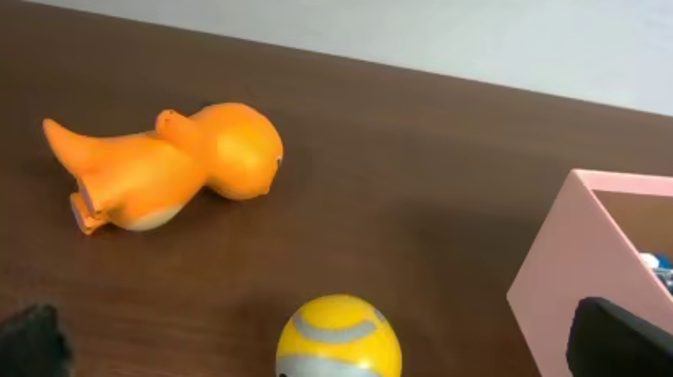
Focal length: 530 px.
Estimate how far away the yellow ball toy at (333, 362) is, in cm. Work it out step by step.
Actual size ≈ 5.7 cm
Endpoints: (276, 362), (401, 362)
Size in pixels = 401 - 276 = 125 px
Depth = focal length * actual size / size in pixels = 530 * 5.7 / 125 = 24.2 cm
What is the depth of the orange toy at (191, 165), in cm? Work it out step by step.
Actual size ≈ 12.9 cm
Endpoints: (75, 176), (282, 157)
Size in pixels = sqrt((282 - 75)^2 + (176 - 157)^2) = 208 px
Depth = focal length * actual size / size in pixels = 530 * 12.9 / 208 = 32.9 cm
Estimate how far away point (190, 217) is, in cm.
35.5
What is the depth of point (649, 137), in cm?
57.5
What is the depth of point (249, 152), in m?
0.345
